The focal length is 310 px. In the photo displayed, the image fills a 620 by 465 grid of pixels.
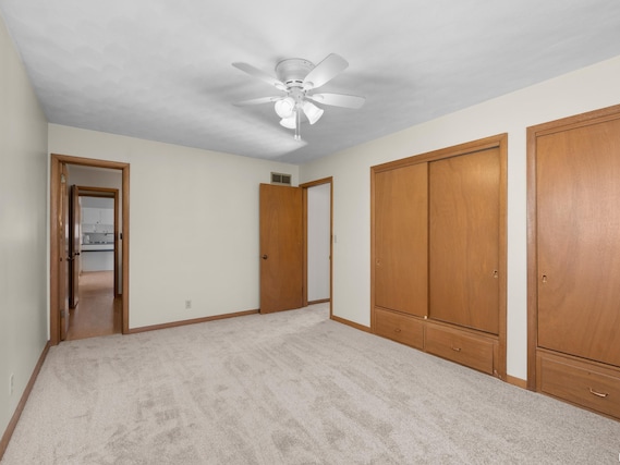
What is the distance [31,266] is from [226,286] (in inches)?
95.6

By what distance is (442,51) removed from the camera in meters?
2.09

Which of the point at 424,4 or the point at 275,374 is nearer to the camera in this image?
the point at 424,4

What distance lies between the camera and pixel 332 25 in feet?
5.95

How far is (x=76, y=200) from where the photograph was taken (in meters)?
5.03

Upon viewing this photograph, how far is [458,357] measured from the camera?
306 centimetres

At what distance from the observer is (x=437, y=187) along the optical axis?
3354 mm

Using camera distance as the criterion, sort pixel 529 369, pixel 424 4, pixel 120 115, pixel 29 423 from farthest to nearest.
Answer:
pixel 120 115 > pixel 529 369 > pixel 29 423 > pixel 424 4

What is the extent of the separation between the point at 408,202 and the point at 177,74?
264 centimetres

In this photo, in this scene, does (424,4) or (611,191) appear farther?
(611,191)

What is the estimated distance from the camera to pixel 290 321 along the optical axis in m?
4.52

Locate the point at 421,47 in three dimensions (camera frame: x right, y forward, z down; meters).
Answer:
(0.72, 2.04, -1.21)

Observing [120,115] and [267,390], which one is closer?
[267,390]

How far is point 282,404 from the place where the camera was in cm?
228

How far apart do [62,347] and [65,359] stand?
1.41 feet

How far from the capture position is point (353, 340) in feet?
12.3

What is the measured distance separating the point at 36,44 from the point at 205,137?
1.99 m

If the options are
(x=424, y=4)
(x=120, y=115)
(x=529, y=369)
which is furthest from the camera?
(x=120, y=115)

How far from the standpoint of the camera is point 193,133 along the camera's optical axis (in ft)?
12.4

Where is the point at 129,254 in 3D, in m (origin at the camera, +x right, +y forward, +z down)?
(-2.30, 3.91, 0.28)

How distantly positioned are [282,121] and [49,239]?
9.67ft

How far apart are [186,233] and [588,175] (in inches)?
170

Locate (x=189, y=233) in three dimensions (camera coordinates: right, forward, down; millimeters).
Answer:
(-1718, 4378, 17)
